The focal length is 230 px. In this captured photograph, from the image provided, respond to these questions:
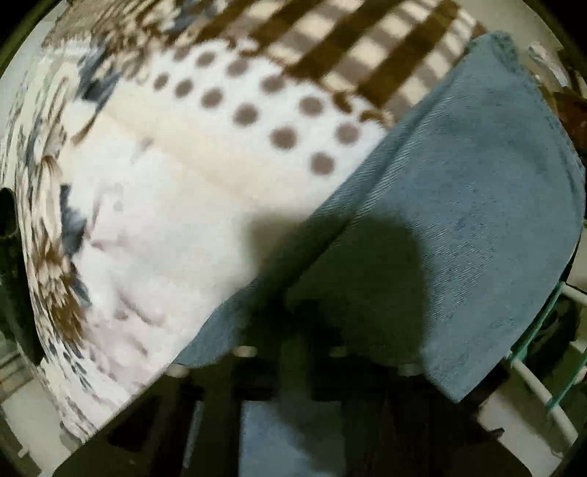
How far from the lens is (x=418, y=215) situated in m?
0.088

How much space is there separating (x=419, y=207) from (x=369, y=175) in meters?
0.027

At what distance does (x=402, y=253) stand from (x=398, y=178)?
0.108ft

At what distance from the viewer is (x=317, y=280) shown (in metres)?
0.098

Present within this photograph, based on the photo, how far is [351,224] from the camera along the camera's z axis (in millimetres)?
92

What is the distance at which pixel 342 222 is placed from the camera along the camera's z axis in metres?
0.092

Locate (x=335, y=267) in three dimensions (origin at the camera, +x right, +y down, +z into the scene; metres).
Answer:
(0.019, 0.008, 0.096)

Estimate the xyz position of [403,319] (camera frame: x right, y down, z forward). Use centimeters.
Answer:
(5.3, 3.4, 9.5)

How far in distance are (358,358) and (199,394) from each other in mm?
59

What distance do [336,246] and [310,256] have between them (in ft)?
0.039

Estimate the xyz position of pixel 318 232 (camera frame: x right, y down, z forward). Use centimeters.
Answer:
(1.1, -0.6, 9.3)

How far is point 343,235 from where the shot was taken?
0.093 metres

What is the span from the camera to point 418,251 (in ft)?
0.296

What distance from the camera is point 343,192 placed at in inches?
3.50

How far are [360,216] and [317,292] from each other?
0.038 meters

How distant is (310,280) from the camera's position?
0.098 meters

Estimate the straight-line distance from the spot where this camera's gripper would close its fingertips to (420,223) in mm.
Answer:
84

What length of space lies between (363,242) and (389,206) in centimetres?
1.9

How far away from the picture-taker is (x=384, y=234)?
3.59 inches
